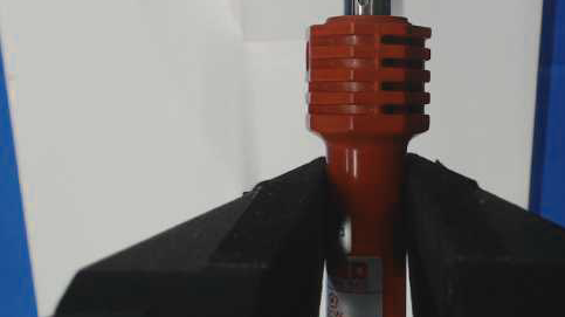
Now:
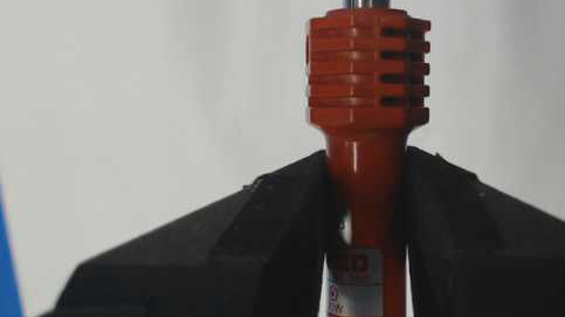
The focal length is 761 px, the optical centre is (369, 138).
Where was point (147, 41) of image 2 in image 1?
[156, 170]
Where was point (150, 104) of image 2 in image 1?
[157, 217]
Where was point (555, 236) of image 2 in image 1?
on the gripper
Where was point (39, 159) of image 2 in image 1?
[71, 262]
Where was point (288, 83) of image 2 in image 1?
hidden
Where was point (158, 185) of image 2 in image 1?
hidden
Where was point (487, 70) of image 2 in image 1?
hidden
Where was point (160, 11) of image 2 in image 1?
[166, 148]
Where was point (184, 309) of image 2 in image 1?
on the gripper
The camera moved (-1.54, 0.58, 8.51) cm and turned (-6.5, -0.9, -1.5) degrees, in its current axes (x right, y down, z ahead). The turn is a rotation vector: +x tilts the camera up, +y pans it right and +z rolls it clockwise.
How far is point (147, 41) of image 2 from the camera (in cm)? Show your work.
Same point in image 1: (156, 170)
Lens distortion: small
With the camera's turn undone = (156, 170) rotated by (6.5, 0.9, 1.5) degrees = (169, 78)
Shift in y = 78 - 41 = 37 px
Pixels from centre = 78 - 138 = -60 px
Depth = (focal length × move down - pixels from centre × move ahead) / shift = (761 × 0.58 - (-60) × 8.51) / 37 = (441.38 - (-510.6)) / 37 = 951.98 / 37 = 25.7 cm
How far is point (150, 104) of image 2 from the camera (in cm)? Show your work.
Same point in image 1: (157, 217)
Lens distortion: small
With the camera's turn undone = (157, 217) rotated by (6.5, 0.9, 1.5) degrees = (170, 125)
Shift in y = 125 - 104 = 21 px
Pixels from centre = 125 - 138 = -13 px
Depth = (focal length × move down - pixels from centre × move ahead) / shift = (761 × 0.58 - (-13) × 8.51) / 21 = (441.38 - (-110.63)) / 21 = 552.01 / 21 = 26.3 cm
